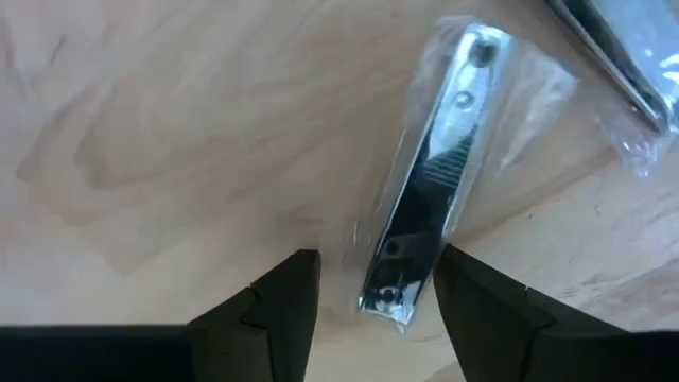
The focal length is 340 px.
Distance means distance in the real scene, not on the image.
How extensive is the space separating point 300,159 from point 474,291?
5.0 centimetres

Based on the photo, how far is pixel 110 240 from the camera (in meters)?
0.09

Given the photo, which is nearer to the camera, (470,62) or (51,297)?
(470,62)

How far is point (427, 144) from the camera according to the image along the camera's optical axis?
0.269 ft

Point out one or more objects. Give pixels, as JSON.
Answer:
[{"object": "clear packet", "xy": [419, 180]}]

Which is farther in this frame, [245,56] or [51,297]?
[51,297]

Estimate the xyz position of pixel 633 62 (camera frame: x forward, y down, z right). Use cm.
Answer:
(7.4, -2.9, 6.4)

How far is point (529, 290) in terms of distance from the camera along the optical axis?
0.07m

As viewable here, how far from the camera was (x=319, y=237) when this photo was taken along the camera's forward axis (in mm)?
89

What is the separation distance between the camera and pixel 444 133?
8.1 cm

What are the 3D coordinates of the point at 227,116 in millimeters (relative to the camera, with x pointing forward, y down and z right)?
(79, -18, -26)

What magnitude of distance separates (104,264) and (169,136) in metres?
0.04

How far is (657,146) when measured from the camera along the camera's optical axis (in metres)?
0.08

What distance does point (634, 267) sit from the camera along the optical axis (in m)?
0.09

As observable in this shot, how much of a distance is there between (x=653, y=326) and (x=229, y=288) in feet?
0.39

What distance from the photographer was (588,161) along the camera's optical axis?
8.1 centimetres

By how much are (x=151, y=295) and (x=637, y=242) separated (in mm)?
131
